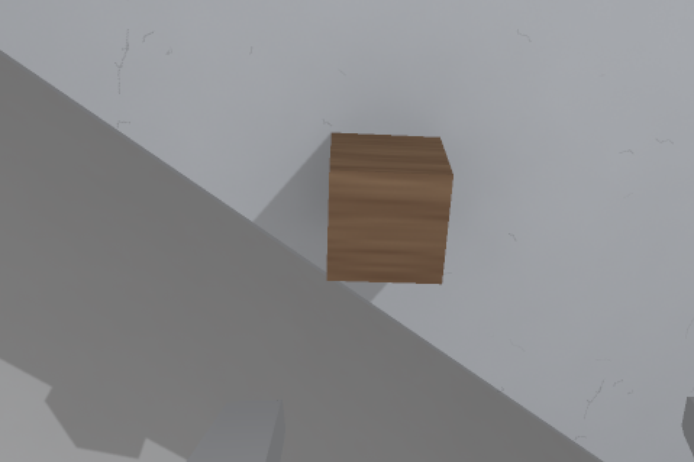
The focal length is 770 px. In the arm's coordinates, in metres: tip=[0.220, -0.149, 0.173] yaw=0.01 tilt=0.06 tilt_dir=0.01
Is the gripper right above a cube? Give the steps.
Cube: pixel (387, 209)
Spot straight below the gripper: (410, 126)
Offset right in the picture ≈ -0.008 m
Offset up in the picture ≈ -0.012 m
Picture right, in the arm's axes = (cos(yaw), sin(yaw)) = (cos(0.01), sin(0.01)) = (1.000, 0.010)
Picture up, in the arm's axes = (-sin(yaw), cos(yaw)) = (-0.010, 1.000)
Move = offset right × picture right + offset up × picture up = -0.008 × (1.000, 0.010) + (-0.012) × (-0.010, 1.000) = (-0.008, -0.012) m
Goal = tip + move = (0.220, -0.149) + (-0.008, -0.012) = (0.212, -0.161) m
Distance to move = √((-0.008)² + (-0.012)²) = 0.014 m
Lined up (within 0.02 m)? 0.014 < 0.02, so yes
